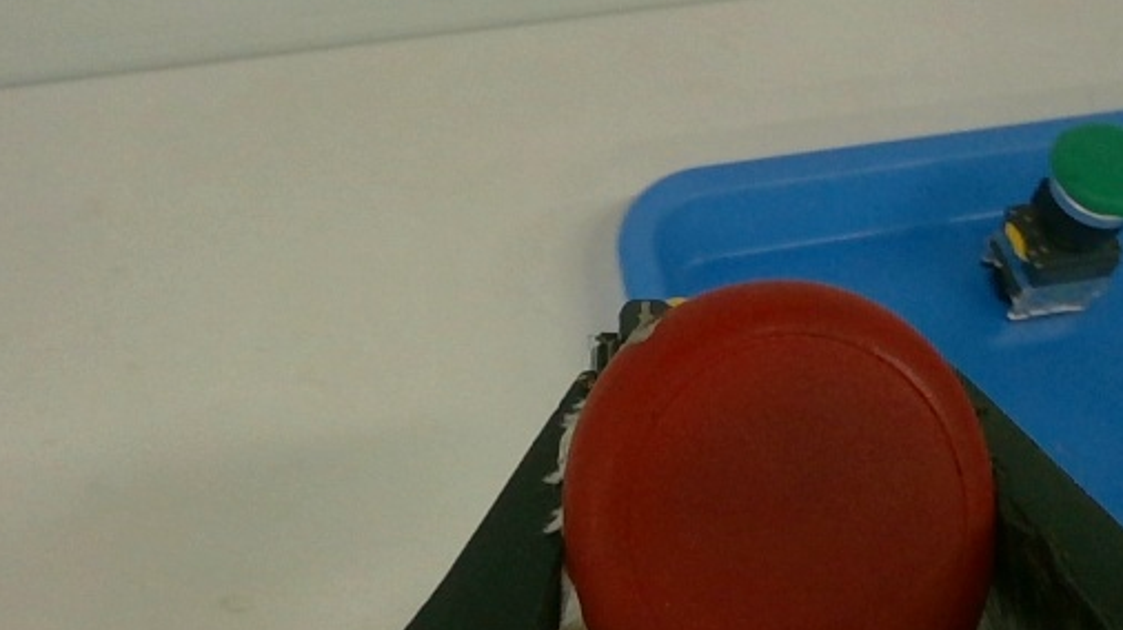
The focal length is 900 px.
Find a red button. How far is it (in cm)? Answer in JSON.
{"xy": [782, 509], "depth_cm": 7.0}
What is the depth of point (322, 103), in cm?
40.3
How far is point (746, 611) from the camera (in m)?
0.07
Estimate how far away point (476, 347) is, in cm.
32.6
